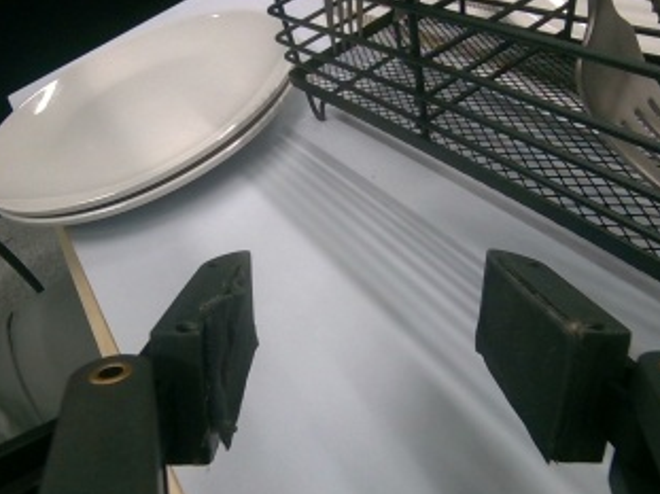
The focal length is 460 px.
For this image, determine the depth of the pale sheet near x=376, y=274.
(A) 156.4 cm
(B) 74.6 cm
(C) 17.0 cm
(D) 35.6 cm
C

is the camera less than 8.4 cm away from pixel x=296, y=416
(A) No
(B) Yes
A

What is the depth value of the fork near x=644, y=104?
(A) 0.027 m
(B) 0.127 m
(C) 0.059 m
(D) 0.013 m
B

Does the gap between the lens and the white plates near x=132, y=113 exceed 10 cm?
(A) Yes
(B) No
A

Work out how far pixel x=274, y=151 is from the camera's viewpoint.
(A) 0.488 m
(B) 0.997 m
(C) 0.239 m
C

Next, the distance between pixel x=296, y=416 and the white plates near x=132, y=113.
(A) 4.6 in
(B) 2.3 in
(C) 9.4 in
C

